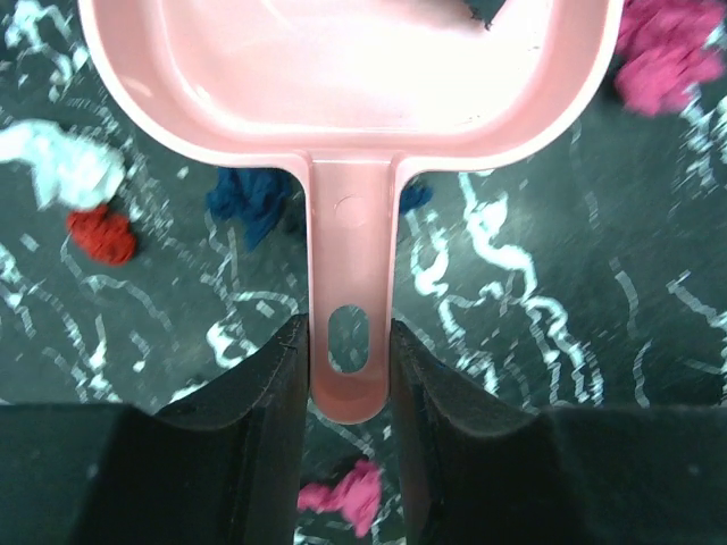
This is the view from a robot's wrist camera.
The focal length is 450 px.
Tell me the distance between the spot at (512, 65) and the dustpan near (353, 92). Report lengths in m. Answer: 0.051 metres
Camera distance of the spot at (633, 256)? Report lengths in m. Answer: 0.252 metres
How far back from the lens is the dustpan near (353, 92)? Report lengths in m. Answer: 0.144 metres
